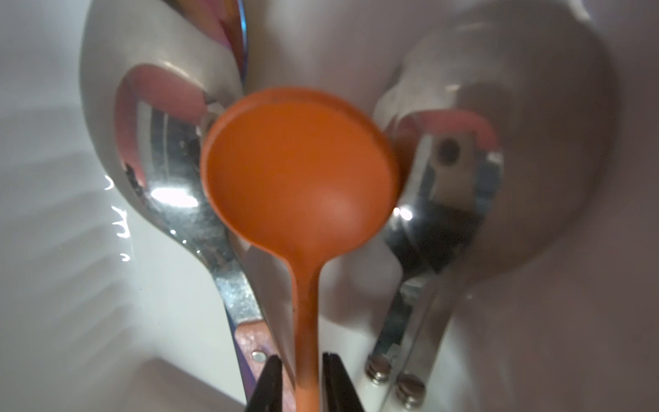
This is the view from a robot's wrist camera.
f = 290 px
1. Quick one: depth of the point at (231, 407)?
Maybe 15.6 cm.
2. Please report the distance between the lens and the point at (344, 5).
Around 6.4 cm.
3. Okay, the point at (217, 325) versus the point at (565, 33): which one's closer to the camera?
It looks like the point at (565, 33) is nearer.
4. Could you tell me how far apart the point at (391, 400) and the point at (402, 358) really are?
Around 1.6 cm, point to point.
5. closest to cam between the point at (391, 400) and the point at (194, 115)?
The point at (194, 115) is closest.
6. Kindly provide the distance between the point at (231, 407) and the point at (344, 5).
Best guess: 18.2 cm.
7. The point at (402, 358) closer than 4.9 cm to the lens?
nope
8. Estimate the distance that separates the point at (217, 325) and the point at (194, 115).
I'd say 9.7 cm.
